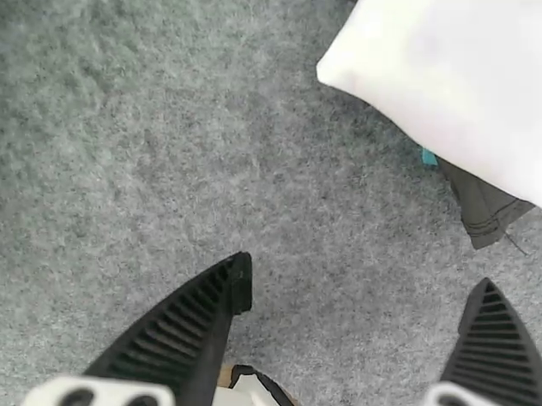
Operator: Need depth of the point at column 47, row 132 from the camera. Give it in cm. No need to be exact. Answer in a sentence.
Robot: The range from the camera to the point at column 47, row 132 is 19 centimetres.
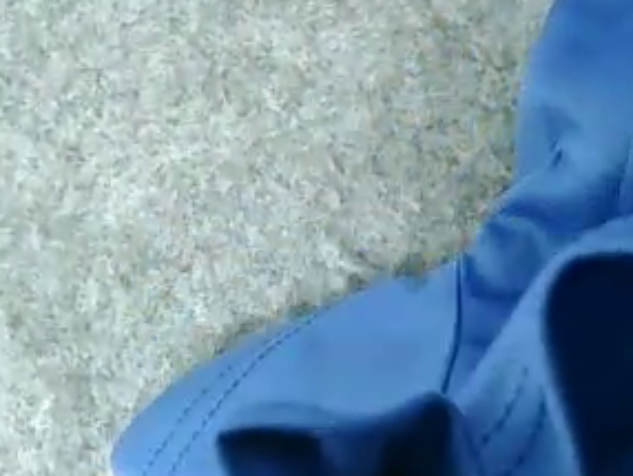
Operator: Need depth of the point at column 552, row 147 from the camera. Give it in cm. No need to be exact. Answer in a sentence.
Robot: The range from the camera to the point at column 552, row 147 is 22 centimetres.
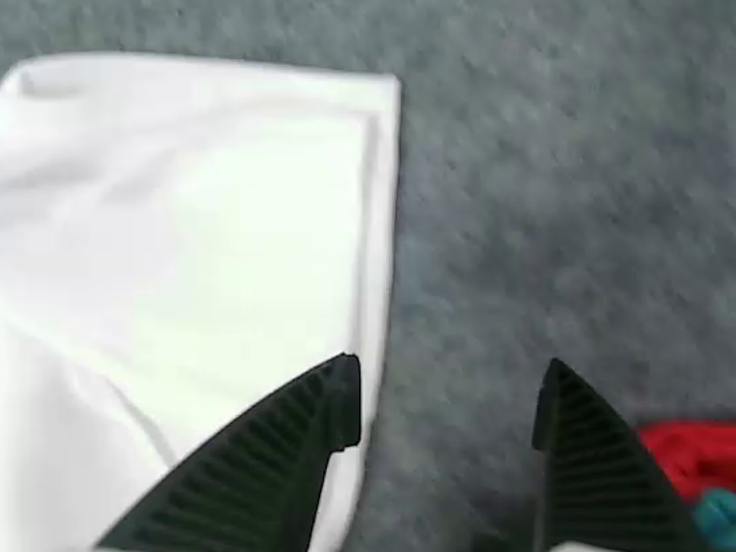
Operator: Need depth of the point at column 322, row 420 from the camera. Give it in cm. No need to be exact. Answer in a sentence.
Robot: The range from the camera to the point at column 322, row 420 is 11 centimetres.
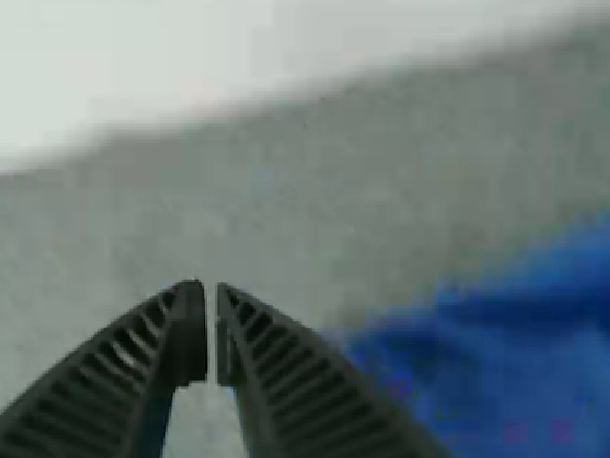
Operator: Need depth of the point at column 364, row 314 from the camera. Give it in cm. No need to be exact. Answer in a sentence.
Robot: The range from the camera to the point at column 364, row 314 is 42 centimetres.
